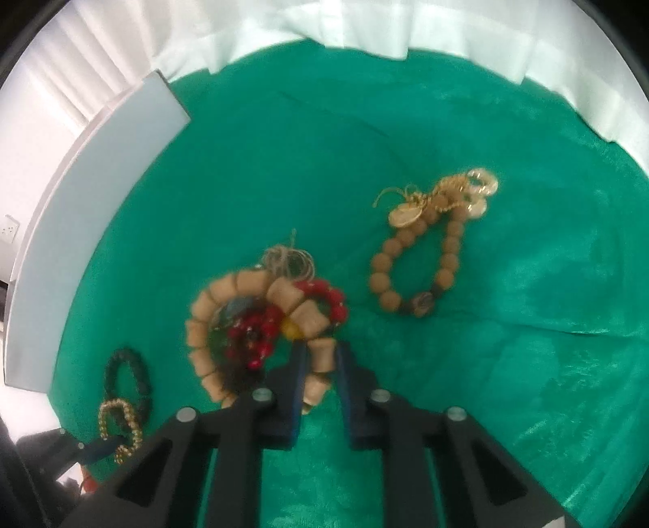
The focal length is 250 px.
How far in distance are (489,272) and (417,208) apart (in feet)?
0.192

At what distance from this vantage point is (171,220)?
0.193 metres

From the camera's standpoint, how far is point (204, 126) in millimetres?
241

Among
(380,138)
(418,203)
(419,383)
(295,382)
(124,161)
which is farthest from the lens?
(124,161)

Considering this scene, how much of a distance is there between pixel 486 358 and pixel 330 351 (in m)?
0.085

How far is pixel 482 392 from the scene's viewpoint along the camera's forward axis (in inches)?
4.02

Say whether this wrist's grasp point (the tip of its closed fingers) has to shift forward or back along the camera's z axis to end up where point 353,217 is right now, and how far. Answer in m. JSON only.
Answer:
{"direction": "forward", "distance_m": 0.025}

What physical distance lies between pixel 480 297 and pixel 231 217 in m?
0.176

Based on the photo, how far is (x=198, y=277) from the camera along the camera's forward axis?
165 mm

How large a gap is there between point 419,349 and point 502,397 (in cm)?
5.9

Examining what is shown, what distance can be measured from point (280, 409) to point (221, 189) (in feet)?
0.593

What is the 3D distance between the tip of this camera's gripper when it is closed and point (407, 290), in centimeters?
5.6

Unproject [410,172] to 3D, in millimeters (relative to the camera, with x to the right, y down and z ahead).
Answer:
(63, -75, 157)

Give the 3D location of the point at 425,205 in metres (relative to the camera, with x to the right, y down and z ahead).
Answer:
(0.064, -0.045, 0.139)

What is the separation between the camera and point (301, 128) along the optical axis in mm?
197

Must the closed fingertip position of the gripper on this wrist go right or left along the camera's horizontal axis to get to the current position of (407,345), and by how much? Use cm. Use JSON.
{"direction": "right", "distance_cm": 4.4}

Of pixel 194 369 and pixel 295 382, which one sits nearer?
pixel 295 382

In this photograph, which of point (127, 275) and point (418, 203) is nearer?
point (418, 203)

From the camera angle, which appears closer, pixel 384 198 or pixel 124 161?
pixel 384 198

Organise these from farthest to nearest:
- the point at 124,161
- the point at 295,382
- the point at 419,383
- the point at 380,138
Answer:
the point at 124,161
the point at 380,138
the point at 419,383
the point at 295,382

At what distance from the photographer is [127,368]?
155 millimetres

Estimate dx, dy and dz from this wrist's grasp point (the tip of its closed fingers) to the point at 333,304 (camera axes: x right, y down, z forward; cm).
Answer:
(0.6, -2.3, 0.5)

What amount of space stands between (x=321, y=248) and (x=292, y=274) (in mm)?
25

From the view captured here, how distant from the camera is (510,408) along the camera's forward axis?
93mm

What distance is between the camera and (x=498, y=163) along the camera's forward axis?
144mm

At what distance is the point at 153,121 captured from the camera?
0.212m

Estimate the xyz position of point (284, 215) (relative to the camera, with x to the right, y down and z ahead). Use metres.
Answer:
(-0.024, -0.043, 0.166)
